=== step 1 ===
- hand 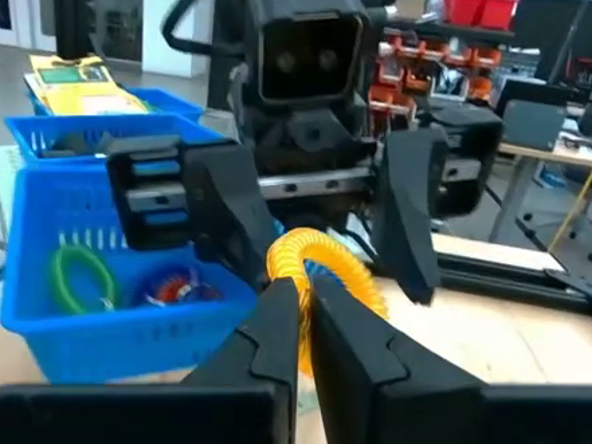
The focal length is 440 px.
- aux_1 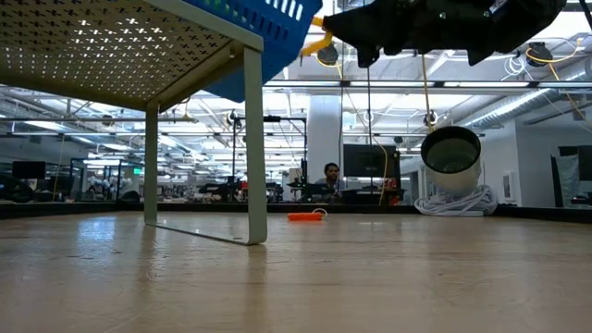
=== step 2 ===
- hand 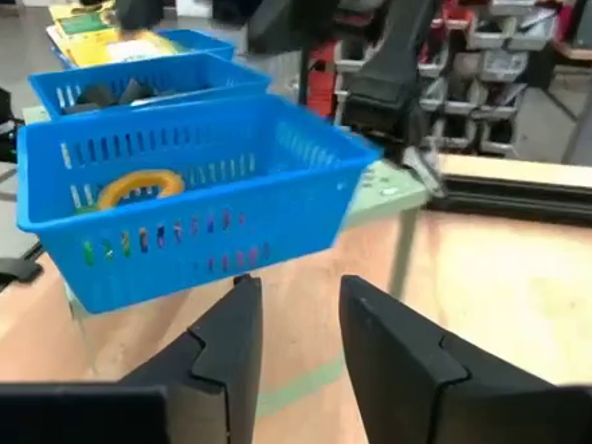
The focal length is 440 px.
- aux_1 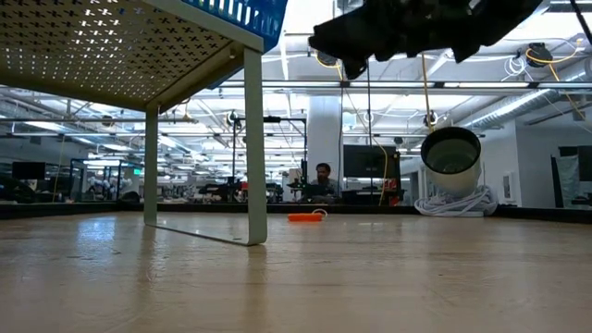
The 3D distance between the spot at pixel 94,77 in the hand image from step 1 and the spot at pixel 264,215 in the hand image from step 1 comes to 1.2 ft.
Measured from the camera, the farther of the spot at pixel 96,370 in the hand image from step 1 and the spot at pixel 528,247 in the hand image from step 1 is the spot at pixel 528,247 in the hand image from step 1.
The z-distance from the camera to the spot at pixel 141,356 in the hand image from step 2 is 1.1 ft.
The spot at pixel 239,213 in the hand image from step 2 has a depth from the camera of 0.6 ft.
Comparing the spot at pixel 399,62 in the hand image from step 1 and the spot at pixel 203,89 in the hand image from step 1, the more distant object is the spot at pixel 203,89 in the hand image from step 1.
